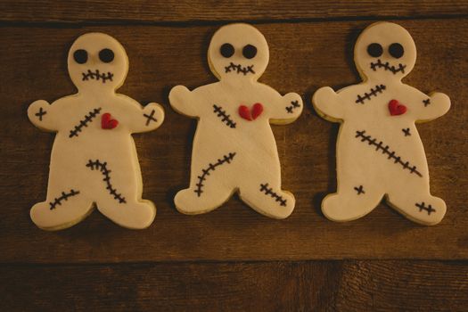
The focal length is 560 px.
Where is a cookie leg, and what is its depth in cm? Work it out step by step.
Position in the image: (61, 209)
Endpoints: (31, 218), (90, 200)
Span in the image = √((90 − 31)² + (218 − 200)²) = 62 px
True span ≈ 3.5 cm
Distance from the camera = focal length × true span ÷ span in the image = 560 × 3.5 ÷ 62 = 31.6 cm
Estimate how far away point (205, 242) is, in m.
0.32
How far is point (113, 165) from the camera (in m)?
0.32
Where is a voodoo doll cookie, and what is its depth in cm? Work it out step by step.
Position in the image: (381, 131)
Endpoints: (380, 22), (380, 201)
Span in the image = 201 − 22 = 179 px
True span ≈ 10.1 cm
Distance from the camera = focal length × true span ÷ span in the image = 560 × 10.1 ÷ 179 = 31.6 cm
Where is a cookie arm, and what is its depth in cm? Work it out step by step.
Position in the image: (430, 105)
Endpoints: (411, 109), (449, 102)
Span in the image = √((449 − 411)² + (109 − 102)²) = 39 px
True span ≈ 2.2 cm
Distance from the camera = focal length × true span ÷ span in the image = 560 × 2.2 ÷ 39 = 31.6 cm
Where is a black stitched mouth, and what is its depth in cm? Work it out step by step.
Position in the image: (388, 67)
Endpoints: (371, 64), (404, 69)
Span in the image = √((404 − 371)² + (69 − 64)²) = 33 px
True span ≈ 1.9 cm
Distance from the camera = focal length × true span ÷ span in the image = 560 × 1.9 ÷ 33 = 32.2 cm
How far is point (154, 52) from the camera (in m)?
0.33
